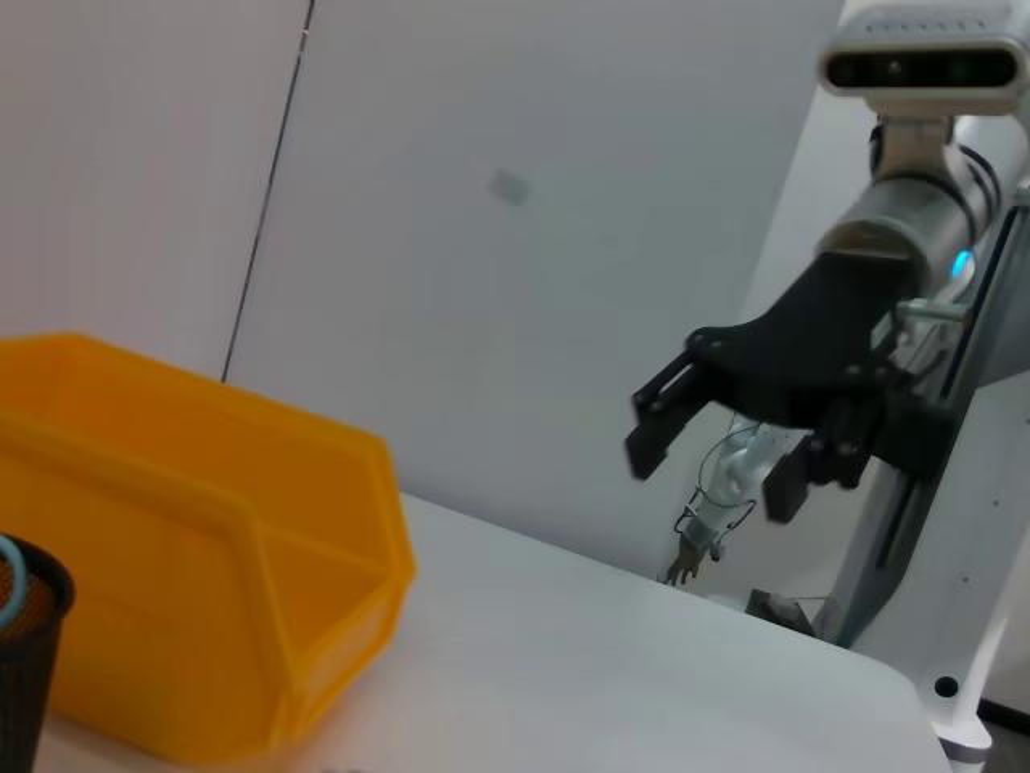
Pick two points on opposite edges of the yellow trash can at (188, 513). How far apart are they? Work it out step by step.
True size: about 17.6 cm
Edges: (113, 735), (231, 387)
Apparent size = sqrt((231 - 113)^2 + (735 - 387)^2) = 367 px
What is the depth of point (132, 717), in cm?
38.9
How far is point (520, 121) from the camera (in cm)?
78.6
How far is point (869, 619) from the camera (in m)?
1.960
